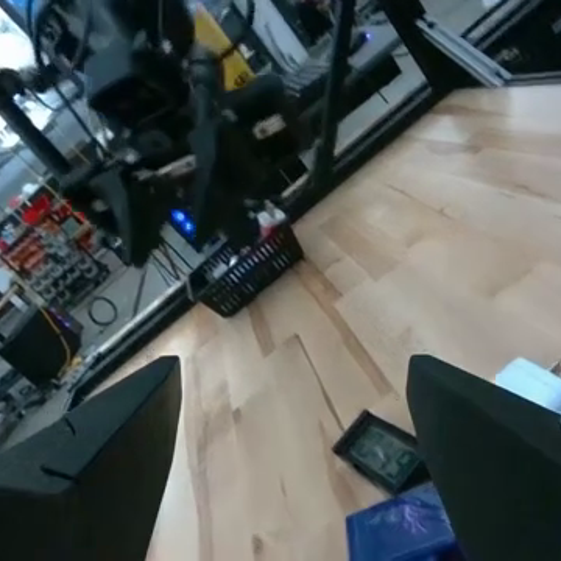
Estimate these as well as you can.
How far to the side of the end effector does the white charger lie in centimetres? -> 12.1 right
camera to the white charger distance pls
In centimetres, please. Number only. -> 23.4
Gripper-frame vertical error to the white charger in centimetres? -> 6.7 down
